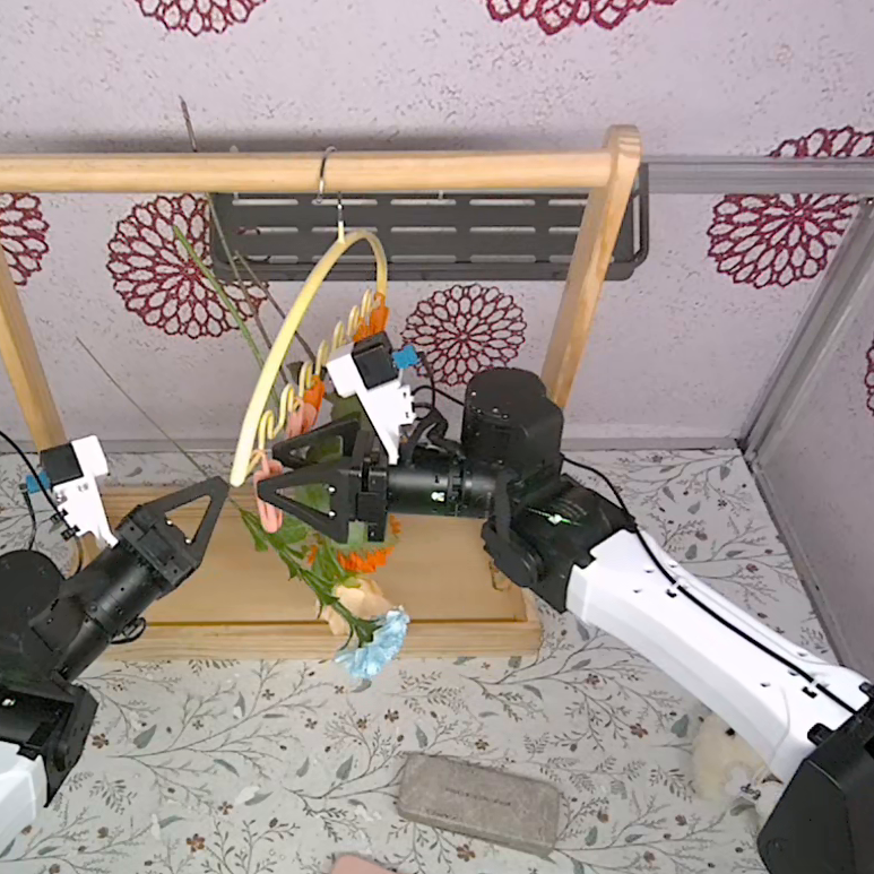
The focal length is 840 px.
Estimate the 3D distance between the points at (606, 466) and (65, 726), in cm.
89.6
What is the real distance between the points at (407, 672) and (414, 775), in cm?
14.7
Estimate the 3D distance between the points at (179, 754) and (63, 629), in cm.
40.1
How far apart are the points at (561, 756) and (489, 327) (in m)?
0.568
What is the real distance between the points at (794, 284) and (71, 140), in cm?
90.7
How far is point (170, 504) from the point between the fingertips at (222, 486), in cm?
5.1
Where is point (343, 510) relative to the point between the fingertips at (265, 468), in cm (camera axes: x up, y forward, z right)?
-3.5, -4.5, 6.2
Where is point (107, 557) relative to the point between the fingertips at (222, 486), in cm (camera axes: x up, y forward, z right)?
-5.8, -5.7, -8.2
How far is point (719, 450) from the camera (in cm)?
125.0
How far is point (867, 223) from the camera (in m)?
0.989
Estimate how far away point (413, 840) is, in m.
0.880
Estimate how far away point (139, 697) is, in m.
0.984
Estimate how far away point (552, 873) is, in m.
0.857
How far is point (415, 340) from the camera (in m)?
1.152
